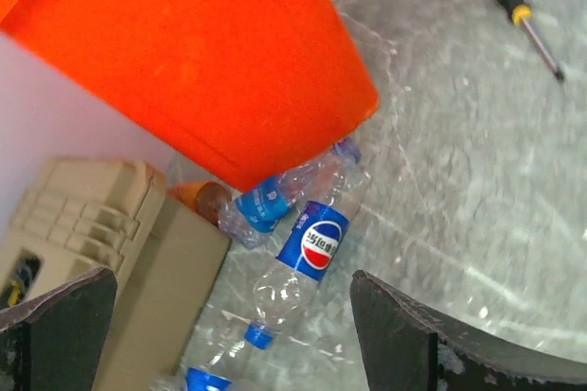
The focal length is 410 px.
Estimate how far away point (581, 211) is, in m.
0.345
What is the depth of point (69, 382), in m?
0.112
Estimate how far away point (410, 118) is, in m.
0.488
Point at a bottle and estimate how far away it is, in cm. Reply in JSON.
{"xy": [286, 284], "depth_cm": 43.7}
